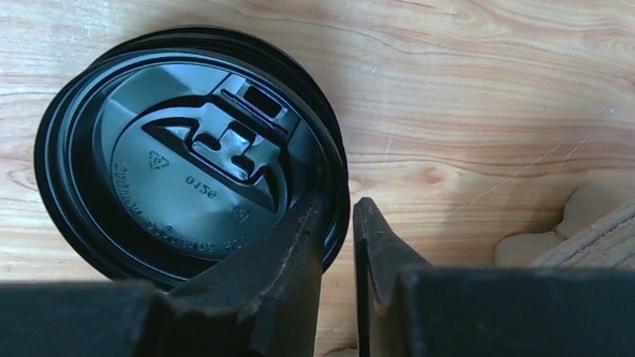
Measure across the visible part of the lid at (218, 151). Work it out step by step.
Real size ≈ 8.9 cm
Opposite edges: (36, 176), (339, 135)
Size in the image = √((339 − 36)² + (176 − 135)²) = 306 px
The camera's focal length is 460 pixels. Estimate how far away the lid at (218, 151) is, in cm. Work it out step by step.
Depth = focal length × real size / size in the image = 460 × 8.9 / 306 = 13.4 cm
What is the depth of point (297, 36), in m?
0.160
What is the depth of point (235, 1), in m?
0.151
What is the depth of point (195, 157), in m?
0.141
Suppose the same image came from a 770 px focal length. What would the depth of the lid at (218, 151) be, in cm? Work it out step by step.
Depth = focal length × real size / size in the image = 770 × 8.9 / 306 = 22.4 cm
